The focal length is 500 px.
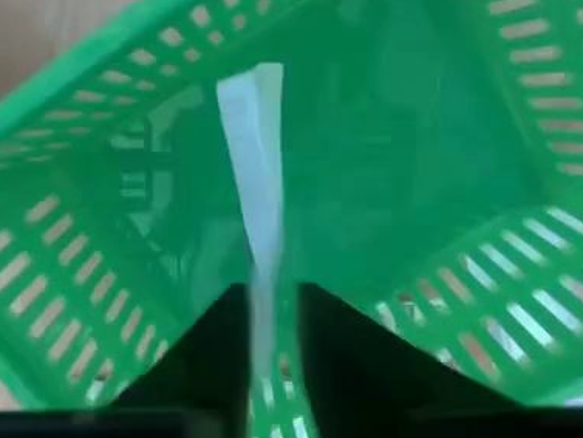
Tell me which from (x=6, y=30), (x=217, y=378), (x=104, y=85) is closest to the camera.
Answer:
(x=217, y=378)

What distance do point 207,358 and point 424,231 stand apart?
3.89 inches

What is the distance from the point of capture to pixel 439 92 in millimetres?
141

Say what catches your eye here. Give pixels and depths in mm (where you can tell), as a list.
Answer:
- green bin (373, 132): 143 mm
- slim white packet (257, 178)

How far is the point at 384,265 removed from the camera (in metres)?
0.155

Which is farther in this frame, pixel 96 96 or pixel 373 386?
pixel 96 96

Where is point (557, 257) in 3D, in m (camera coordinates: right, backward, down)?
(0.066, -0.135, 0.010)

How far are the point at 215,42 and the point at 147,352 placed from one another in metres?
0.085

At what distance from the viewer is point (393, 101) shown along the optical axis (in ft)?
0.462

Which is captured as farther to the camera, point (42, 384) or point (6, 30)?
point (6, 30)

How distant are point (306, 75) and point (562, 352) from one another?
0.088 metres

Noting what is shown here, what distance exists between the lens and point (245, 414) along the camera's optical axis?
3.22 inches

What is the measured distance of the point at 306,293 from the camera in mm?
101

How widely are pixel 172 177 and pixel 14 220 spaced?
44mm

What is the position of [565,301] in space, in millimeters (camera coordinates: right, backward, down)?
(62, -125, 19)

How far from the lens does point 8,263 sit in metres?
0.106

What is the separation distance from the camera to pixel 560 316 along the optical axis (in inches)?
4.81

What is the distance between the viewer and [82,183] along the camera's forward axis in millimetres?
136
